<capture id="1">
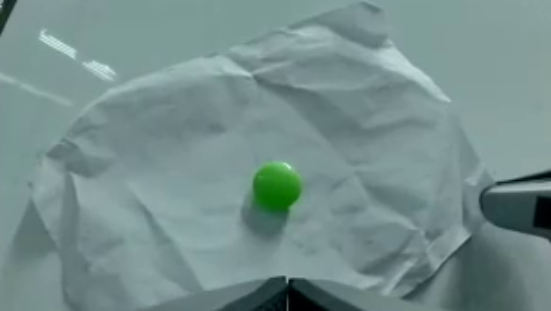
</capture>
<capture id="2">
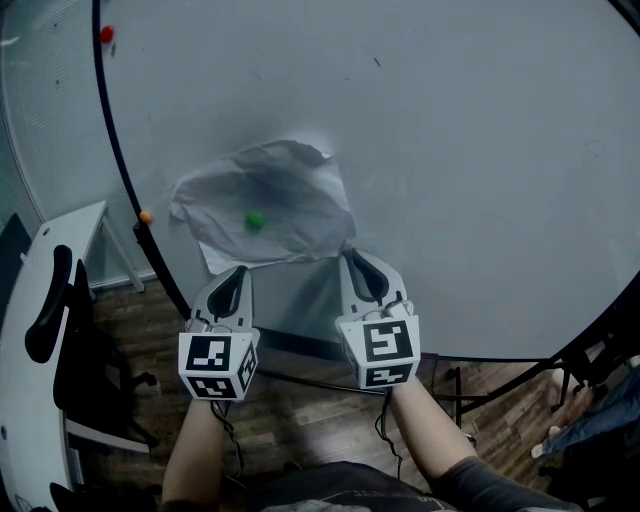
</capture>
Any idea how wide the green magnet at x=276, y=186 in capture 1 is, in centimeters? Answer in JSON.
{"answer_cm": 2.9}
